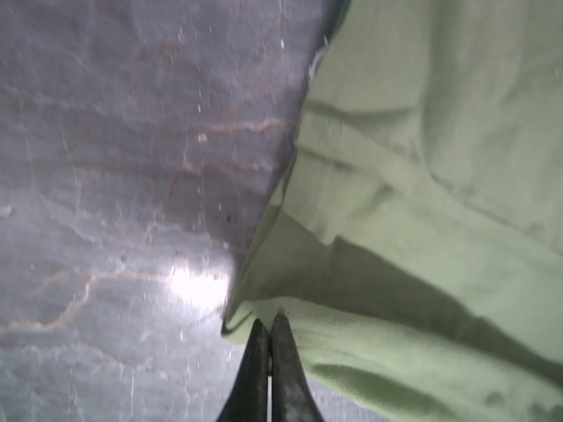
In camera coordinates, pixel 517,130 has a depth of 15 cm.
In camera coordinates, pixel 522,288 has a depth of 17 cm.
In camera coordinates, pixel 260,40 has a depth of 13 cm.
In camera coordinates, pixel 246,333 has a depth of 15 cm.
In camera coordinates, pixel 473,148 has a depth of 14 cm.
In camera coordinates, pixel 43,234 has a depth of 12 cm.
